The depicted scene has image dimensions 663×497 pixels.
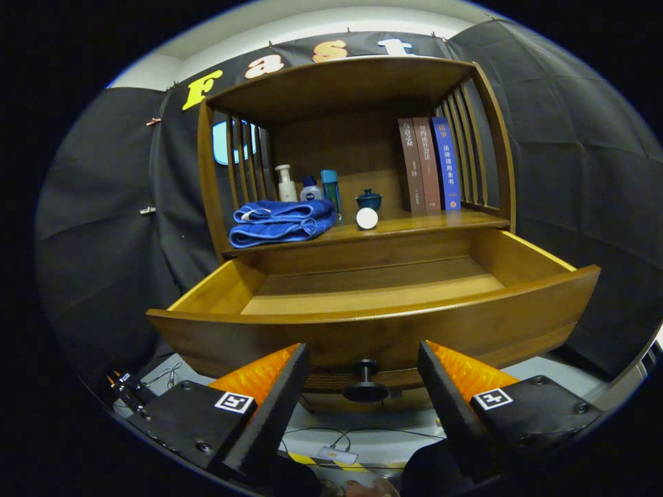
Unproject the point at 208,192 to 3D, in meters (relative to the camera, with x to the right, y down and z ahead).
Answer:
(-0.237, -0.123, 0.374)

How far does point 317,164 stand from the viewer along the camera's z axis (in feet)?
2.20

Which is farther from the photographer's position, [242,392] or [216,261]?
[216,261]

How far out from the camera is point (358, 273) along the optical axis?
1.550 ft

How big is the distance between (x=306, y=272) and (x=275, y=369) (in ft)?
1.32

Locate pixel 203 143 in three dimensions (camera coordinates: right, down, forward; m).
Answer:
(-0.254, -0.228, 0.336)

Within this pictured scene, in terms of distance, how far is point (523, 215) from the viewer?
2.326ft

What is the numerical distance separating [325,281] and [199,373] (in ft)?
1.03

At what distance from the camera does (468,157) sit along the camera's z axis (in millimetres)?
413

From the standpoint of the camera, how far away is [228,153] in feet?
1.45

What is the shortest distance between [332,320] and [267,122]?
68.8 centimetres

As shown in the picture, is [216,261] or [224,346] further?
[216,261]

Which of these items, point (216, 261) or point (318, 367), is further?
point (216, 261)

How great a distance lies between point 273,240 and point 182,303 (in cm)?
19.9

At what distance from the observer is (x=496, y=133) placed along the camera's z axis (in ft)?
0.87

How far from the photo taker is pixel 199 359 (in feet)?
0.69

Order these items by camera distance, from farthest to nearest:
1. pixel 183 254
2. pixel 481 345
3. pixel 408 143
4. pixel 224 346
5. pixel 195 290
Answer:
pixel 183 254, pixel 408 143, pixel 195 290, pixel 224 346, pixel 481 345

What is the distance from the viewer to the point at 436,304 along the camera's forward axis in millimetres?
147

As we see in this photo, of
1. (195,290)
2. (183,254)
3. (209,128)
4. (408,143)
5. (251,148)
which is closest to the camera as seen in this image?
(195,290)

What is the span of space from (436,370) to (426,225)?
0.30 meters

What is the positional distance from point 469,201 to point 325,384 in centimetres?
54.3

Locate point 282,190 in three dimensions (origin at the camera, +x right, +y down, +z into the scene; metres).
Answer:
(-0.134, -0.174, 0.574)

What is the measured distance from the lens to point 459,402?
5.8 centimetres
